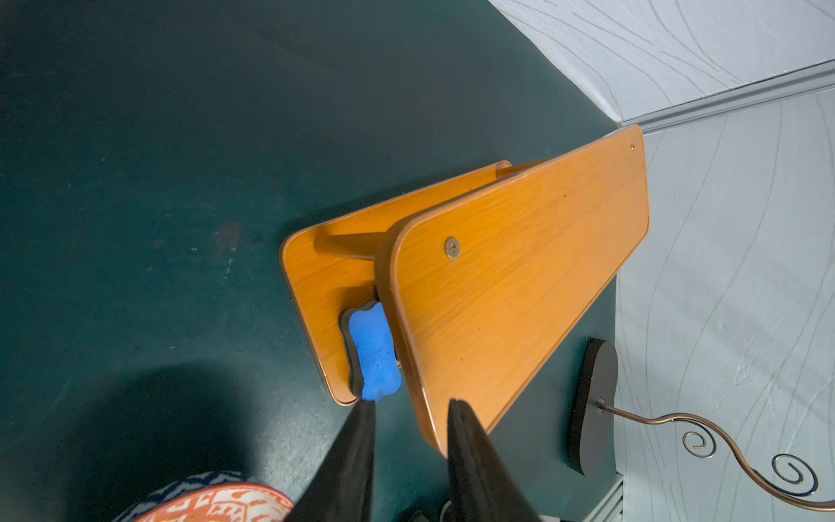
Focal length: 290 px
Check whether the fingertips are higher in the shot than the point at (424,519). Yes.
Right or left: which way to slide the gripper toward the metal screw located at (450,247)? Right.
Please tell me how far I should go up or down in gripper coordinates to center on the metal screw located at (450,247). Up: 0.044 m.
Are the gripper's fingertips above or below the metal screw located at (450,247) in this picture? Below.
